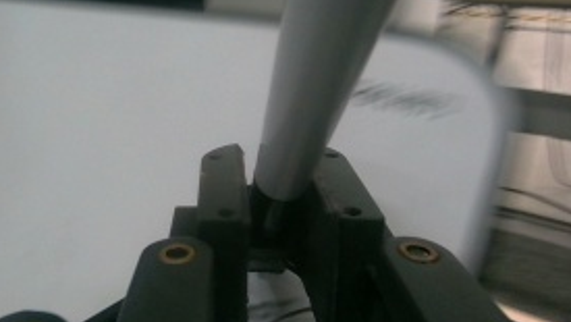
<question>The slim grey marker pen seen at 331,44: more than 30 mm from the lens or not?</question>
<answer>Yep.</answer>
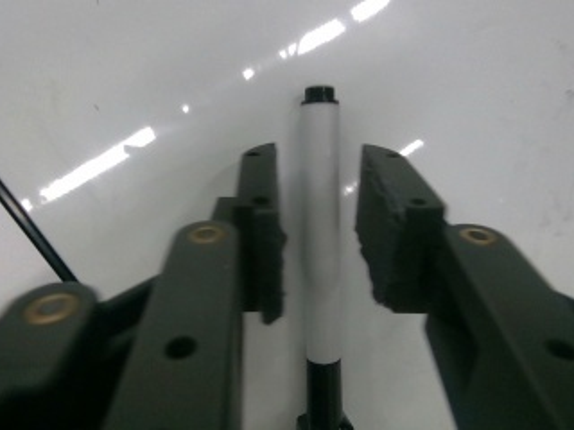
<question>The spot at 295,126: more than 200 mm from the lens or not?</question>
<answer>Nope.</answer>
